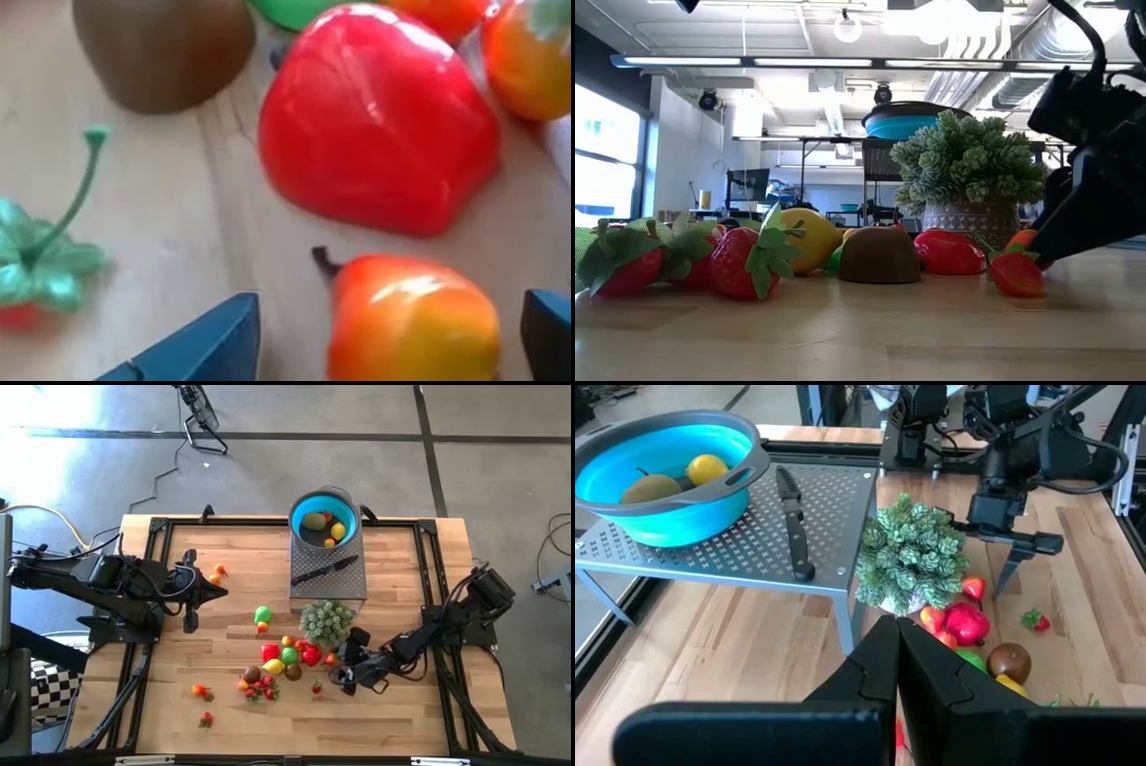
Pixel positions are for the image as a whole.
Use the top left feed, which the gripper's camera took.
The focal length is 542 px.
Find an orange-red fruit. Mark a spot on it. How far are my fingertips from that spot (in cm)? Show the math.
Where the fingertips would meet: pixel (402, 308), depth ≈ 10.9 cm
Orange-red fruit: pixel (412, 346), depth ≈ 8.5 cm
Forward = object depth - fingertip depth = 8.5 - 10.9 = -2.4 cm
Right of the fingertips ≈ -0.1 cm
Down from the fingertips ≈ 0.2 cm
Distance = √(forward² + right² + down²) = √((-2.4)² + (-0.1)² + 0.2²) = 2.4 cm
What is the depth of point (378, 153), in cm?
11.8
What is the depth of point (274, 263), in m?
0.13
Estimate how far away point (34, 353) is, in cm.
12.0
